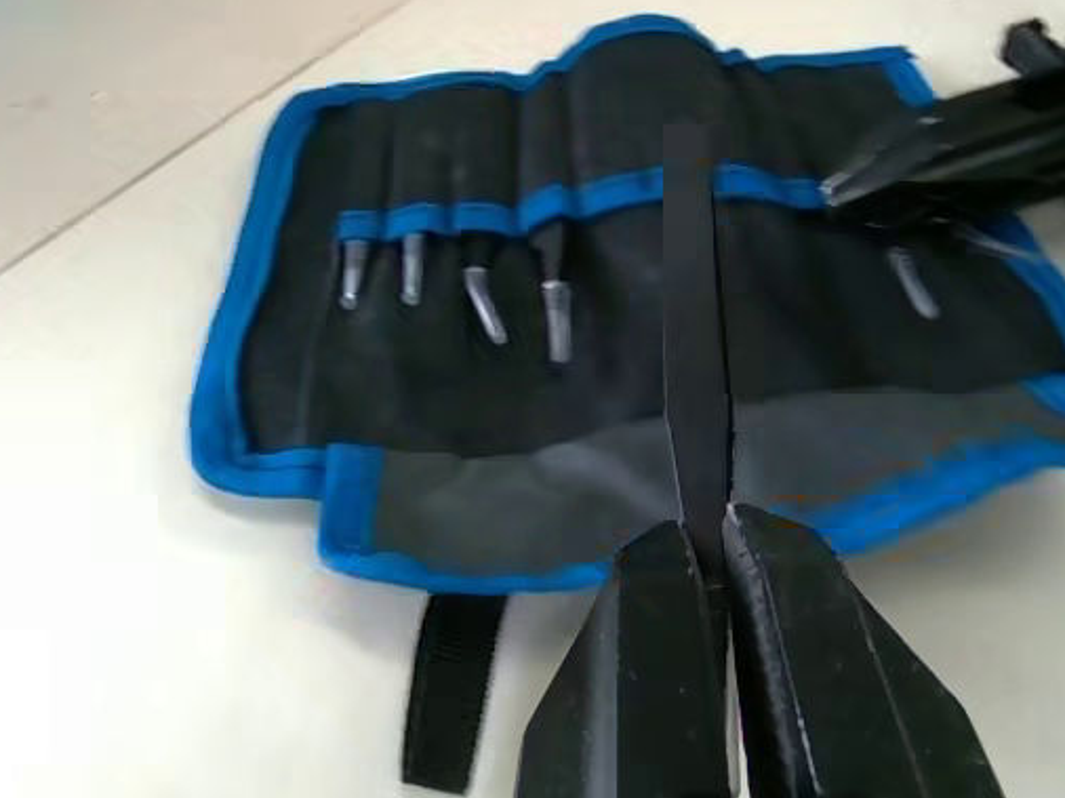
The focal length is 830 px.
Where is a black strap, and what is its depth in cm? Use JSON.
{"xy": [457, 634], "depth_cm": 16.2}
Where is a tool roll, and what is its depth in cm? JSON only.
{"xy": [434, 350], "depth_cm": 20.4}
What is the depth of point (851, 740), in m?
0.061
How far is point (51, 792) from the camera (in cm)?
14.6
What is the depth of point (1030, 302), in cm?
21.5
